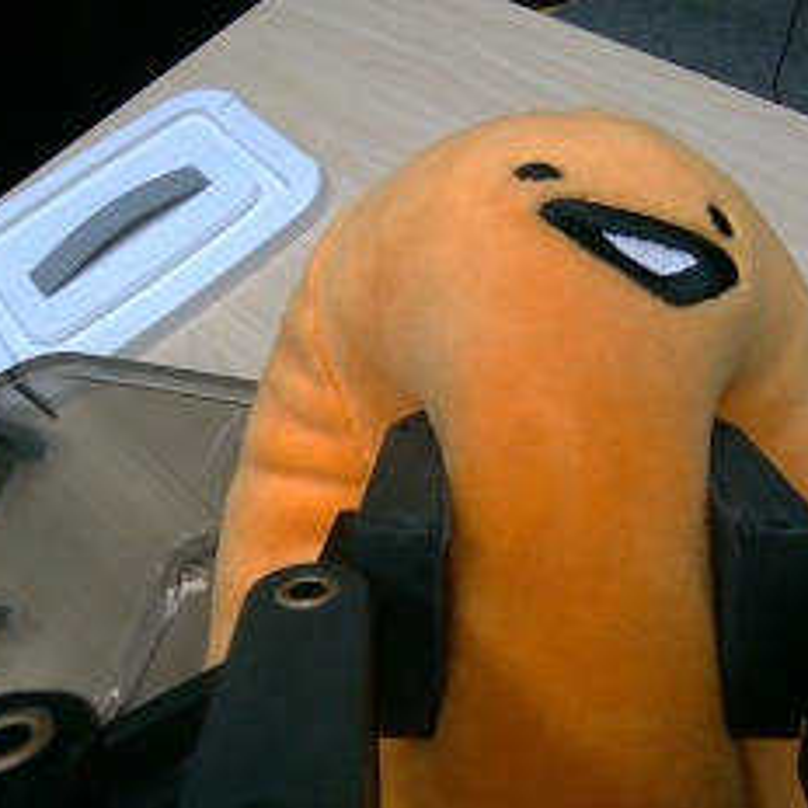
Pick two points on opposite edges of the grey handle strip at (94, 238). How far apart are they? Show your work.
True size ≈ 12.2 cm
Edges: (33, 281), (192, 169)
Apparent size = sqrt((192 - 33)^2 + (281 - 169)^2) = 194 px
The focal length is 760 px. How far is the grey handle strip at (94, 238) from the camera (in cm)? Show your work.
Depth = focal length * true size / apparent size = 760 * 12.2 / 194 = 47.8 cm
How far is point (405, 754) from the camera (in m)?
0.083
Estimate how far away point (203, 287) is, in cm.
45.3
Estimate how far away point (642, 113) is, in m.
0.493
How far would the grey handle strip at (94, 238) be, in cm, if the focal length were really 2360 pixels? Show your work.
Depth = focal length * true size / apparent size = 2360 * 12.2 / 194 = 148.4 cm
